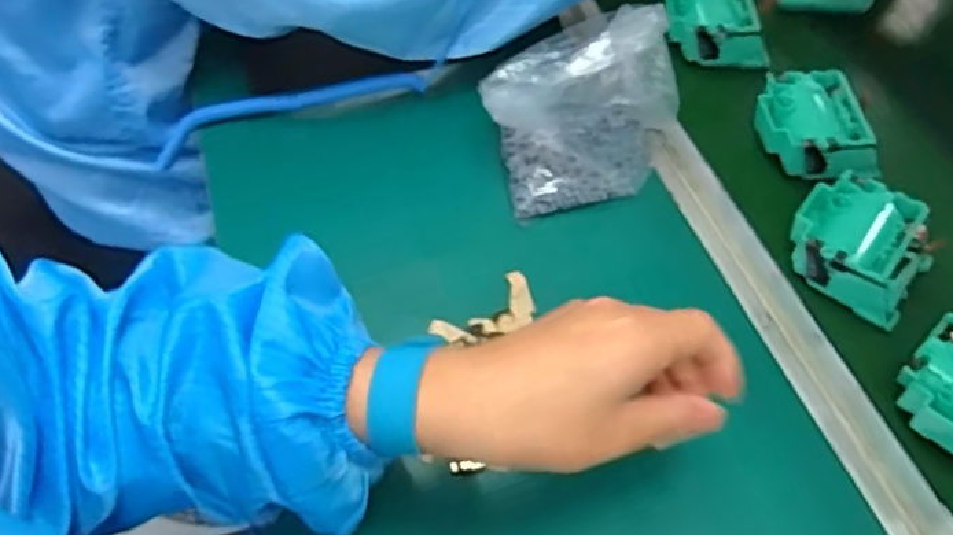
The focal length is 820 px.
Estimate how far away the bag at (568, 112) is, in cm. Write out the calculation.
Endpoints: (481, 104), (669, 49)
Physical span ≈ 12.8 cm
Span in the image = √((669 - 481)² + (104 - 49)²) = 196 px
Depth = focal length × physical span / span in the image = 820 × 12.8 / 196 = 53.6 cm
